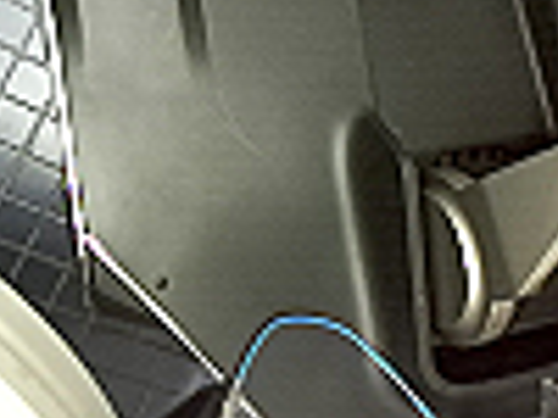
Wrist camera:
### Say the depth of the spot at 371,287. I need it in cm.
38.0 cm or so.

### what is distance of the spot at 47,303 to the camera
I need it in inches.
Its depth is about 24.7 in.

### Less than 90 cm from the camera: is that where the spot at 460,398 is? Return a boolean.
true

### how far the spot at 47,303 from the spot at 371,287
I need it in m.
roughly 0.435 m

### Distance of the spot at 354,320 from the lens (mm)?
381 mm or so.

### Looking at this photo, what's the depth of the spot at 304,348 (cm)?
37.0 cm, roughly.

